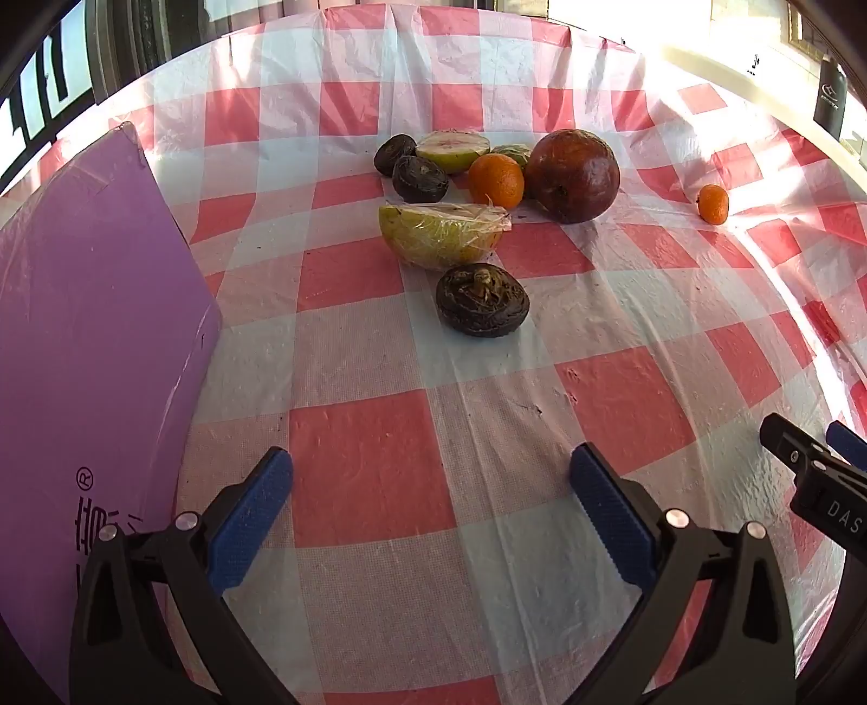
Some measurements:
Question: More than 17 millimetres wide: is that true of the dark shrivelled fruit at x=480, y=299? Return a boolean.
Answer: True

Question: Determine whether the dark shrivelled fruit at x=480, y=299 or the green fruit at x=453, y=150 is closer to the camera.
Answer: dark shrivelled fruit

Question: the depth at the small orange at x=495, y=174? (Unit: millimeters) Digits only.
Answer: 184

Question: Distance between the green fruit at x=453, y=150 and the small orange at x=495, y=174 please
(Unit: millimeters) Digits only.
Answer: 64

